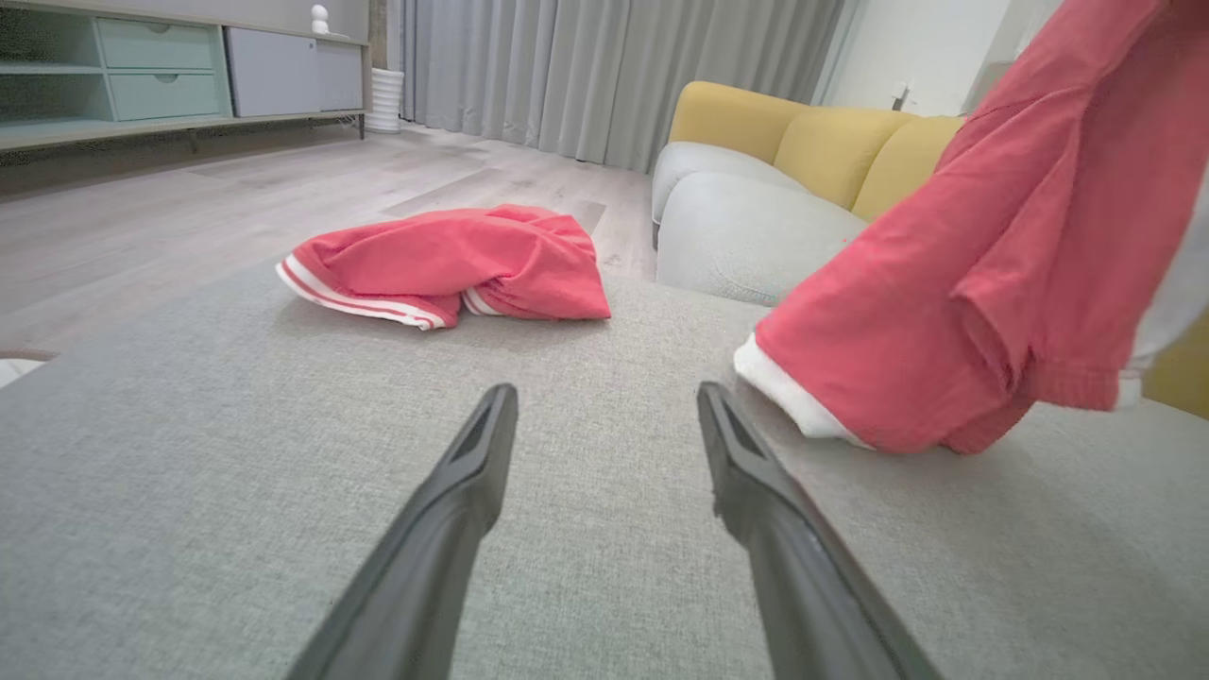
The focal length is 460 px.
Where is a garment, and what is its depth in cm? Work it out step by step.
Position in the image: (502, 258)
Edge pixels: (282, 278), (595, 259)
Span in pixels = sqrt((595 - 282)^2 + (278 - 259)^2) = 314 px
Real span: about 20.3 cm
Distance = focal length * real span / span in pixels = 460 * 20.3 / 314 = 29.7 cm
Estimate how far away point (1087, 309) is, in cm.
18.7
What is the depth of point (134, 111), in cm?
138.7
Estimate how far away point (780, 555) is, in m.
0.068
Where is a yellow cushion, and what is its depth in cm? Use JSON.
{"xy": [912, 149], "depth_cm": 129.3}
